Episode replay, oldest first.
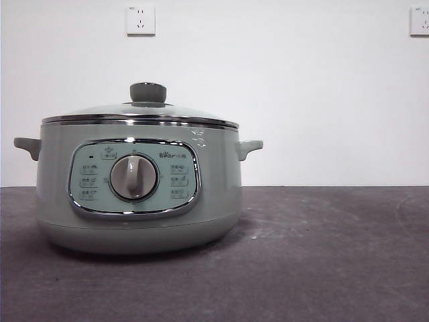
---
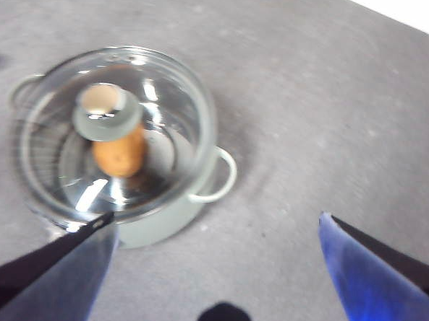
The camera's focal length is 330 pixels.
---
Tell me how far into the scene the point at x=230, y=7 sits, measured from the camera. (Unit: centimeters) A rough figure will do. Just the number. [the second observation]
66
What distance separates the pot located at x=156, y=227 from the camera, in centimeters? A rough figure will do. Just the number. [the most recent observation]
38
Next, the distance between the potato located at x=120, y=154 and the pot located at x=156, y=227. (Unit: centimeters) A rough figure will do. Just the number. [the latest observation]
10
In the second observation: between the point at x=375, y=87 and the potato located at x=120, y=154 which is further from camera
point at x=375, y=87
